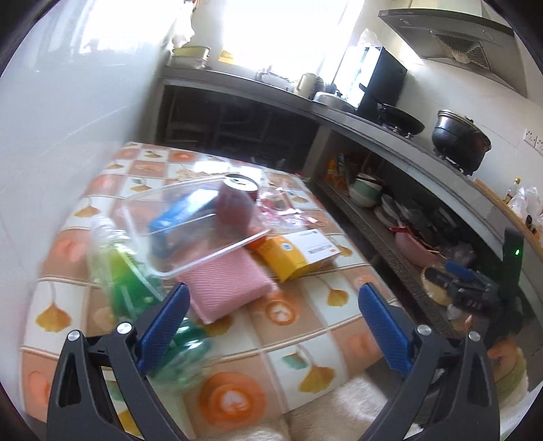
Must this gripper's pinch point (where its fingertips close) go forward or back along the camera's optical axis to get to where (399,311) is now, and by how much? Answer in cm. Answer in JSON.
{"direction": "back", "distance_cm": 5.1}

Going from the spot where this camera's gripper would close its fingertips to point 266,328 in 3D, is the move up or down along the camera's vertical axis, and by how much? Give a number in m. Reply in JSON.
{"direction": "down", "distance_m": 0.084}

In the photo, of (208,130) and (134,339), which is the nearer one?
(134,339)

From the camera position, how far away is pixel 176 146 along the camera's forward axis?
1.419 meters

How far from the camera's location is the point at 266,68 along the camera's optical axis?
125.7cm

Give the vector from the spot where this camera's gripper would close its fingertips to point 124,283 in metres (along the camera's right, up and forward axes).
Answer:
(-0.127, -0.013, 0.013)

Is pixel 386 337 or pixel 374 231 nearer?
pixel 386 337

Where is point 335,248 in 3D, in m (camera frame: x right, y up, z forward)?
(0.113, -0.036, 0.359)

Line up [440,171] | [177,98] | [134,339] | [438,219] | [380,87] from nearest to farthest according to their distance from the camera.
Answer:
[134,339] < [440,171] < [438,219] < [380,87] < [177,98]

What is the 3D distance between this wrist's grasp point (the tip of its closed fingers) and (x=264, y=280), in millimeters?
128

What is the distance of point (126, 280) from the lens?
14.5 centimetres

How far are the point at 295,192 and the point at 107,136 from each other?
0.569 metres

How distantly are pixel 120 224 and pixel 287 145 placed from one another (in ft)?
4.924

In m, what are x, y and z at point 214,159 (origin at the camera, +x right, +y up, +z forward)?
(-0.172, 0.209, 0.594)

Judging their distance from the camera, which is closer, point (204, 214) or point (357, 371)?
point (357, 371)

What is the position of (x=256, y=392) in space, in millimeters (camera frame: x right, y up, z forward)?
(-16, -164, 161)

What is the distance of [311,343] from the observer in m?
0.226

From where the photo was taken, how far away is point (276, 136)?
4.910 ft

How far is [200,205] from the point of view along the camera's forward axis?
30.2cm

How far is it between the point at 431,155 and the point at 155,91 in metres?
1.285

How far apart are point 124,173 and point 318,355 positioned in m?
0.509

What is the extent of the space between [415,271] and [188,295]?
2.826ft

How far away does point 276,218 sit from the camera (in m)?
0.437

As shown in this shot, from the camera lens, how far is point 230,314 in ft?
0.749

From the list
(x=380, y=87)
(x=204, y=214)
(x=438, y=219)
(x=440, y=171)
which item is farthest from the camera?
(x=380, y=87)

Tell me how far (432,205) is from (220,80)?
1.337 m

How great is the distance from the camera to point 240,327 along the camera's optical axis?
21.8cm
